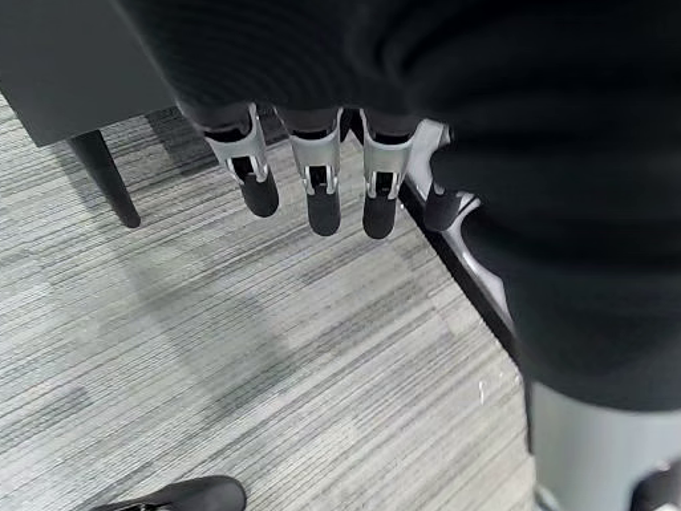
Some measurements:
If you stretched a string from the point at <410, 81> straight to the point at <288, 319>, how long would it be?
Approximately 62.5 cm
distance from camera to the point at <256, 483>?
Approximately 56.0 cm
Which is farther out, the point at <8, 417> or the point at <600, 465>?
The point at <8, 417>
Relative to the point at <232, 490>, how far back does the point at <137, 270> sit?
Approximately 11.0 cm
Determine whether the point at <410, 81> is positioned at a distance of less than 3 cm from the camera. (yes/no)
No
